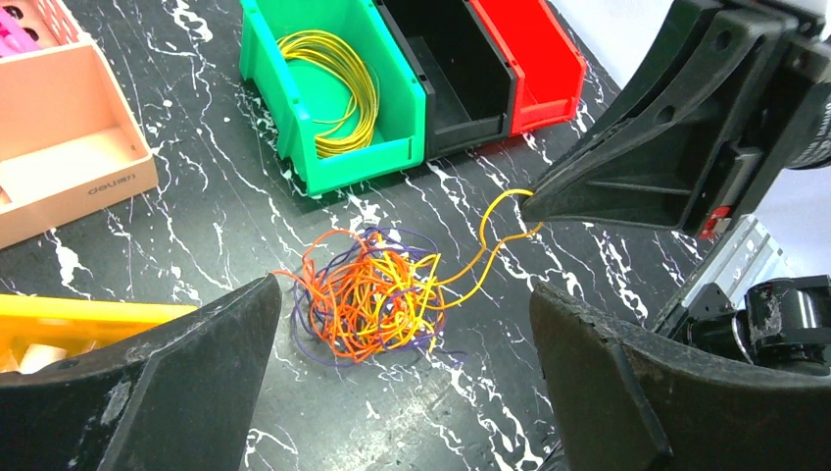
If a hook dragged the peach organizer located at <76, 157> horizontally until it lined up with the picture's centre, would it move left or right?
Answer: Right
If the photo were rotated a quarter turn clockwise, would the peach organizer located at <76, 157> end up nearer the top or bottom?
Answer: Top
